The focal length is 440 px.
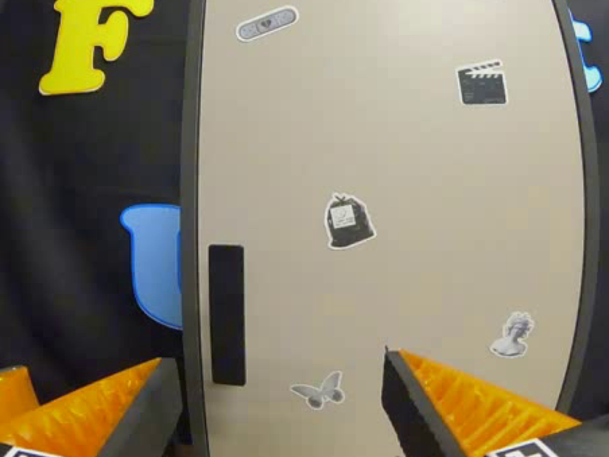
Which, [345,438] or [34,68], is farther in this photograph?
[34,68]

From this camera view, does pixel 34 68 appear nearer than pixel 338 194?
No

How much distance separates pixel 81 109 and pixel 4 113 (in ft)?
0.70

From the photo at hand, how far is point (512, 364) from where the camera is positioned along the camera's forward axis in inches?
13.80

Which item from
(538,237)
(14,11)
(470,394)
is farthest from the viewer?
(14,11)

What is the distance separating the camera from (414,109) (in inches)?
13.70

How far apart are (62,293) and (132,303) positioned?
0.17 m

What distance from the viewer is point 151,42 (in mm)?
815

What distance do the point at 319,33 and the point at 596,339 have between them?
116.4 cm

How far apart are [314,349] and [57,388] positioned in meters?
0.81

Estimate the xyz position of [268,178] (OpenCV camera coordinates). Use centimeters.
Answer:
(-3.1, -4.9, 37.1)

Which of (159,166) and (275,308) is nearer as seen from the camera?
(275,308)

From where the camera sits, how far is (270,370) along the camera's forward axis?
0.38m

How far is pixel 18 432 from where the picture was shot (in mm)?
84

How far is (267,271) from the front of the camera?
0.38 metres

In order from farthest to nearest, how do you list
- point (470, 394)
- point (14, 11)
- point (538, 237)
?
point (14, 11) → point (538, 237) → point (470, 394)

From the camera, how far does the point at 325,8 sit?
13.89 inches

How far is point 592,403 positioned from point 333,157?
4.138ft

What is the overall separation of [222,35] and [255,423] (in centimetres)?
43.2

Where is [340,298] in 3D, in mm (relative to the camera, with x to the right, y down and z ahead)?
(31, 69, 369)

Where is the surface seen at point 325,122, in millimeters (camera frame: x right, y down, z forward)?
(19, -103, 360)

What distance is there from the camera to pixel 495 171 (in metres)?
0.34

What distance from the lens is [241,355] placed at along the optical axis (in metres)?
0.36
